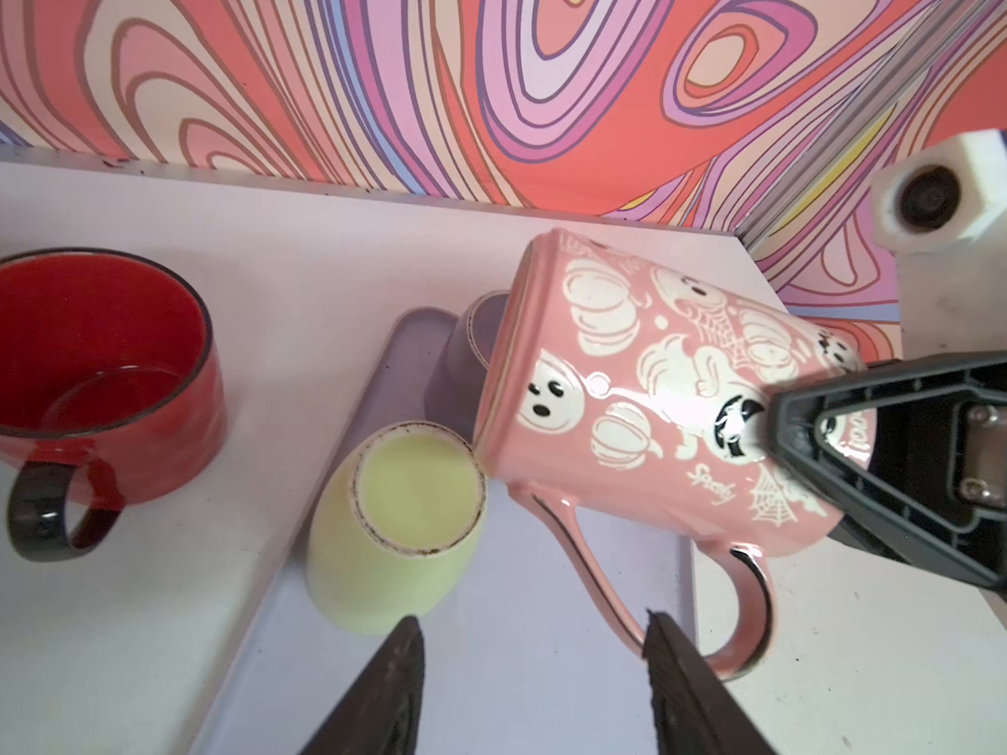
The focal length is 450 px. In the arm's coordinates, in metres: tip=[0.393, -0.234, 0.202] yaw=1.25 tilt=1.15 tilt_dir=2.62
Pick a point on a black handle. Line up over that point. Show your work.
Black handle: at (37, 513)
Where the gripper would land: (383, 708)
Error right in the picture ≈ -0.141 m
Error up in the picture ≈ 0.047 m
Picture right, in the arm's axes = (cos(yaw), sin(yaw)) = (cos(1.25), sin(1.25)) = (0.315, 0.949)
Picture up, in the arm's axes = (-sin(yaw), cos(yaw)) = (-0.949, 0.315)
Move = error right × picture right + error up × picture up = -0.141 × (0.315, 0.949) + 0.047 × (-0.949, 0.315) = (-0.089, -0.119) m
New position = tip + move = (0.393, -0.234) + (-0.089, -0.119) = (0.304, -0.353) m
Length of the move = √((-0.089)² + (-0.119)²) = 0.149 m
Lined up before the move (within 0.02 m)? 0.149 ≥ 0.02, so no
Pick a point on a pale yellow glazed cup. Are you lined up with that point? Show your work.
Pale yellow glazed cup: at (398, 524)
Where the gripper would land: (383, 708)
Error right in the picture ≈ -0.022 m (measured parallel to the ground, though from here the point appears right of the landing spot)
Error up in the picture ≈ 0.051 m
Picture right, in the arm's axes = (cos(yaw), sin(yaw)) = (cos(1.25), sin(1.25)) = (0.315, 0.949)
Picture up, in the arm's axes = (-sin(yaw), cos(yaw)) = (-0.949, 0.315)
Move = error right × picture right + error up × picture up = -0.022 × (0.315, 0.949) + 0.051 × (-0.949, 0.315) = (-0.055, -0.005) m
New position = tip + move = (0.393, -0.234) + (-0.055, -0.005) = (0.338, -0.239) m
Length of the move = √((-0.055)² + (-0.005)²) = 0.055 m
Lined up (within 0.02 m)? 0.055 ≥ 0.02, so no
